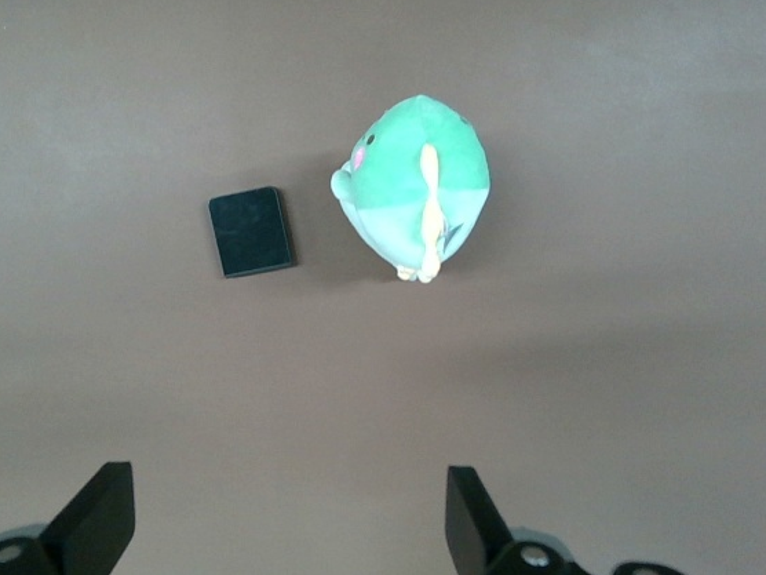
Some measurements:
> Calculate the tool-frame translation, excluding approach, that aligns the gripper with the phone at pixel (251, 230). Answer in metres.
0.066m to the left, then 0.070m up
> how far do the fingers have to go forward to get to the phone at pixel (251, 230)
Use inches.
15.5in
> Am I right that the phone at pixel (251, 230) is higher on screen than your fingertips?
yes
